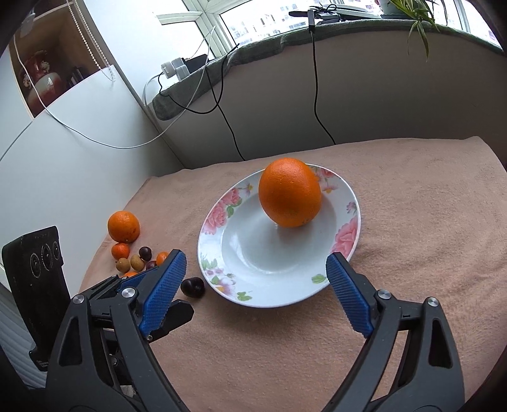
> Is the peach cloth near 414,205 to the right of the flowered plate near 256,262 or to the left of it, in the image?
right
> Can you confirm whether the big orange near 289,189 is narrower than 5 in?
yep
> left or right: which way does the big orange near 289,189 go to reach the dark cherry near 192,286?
left
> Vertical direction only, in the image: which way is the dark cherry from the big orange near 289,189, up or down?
down
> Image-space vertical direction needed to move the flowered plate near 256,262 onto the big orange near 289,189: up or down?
up
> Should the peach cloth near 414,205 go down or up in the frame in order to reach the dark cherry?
down
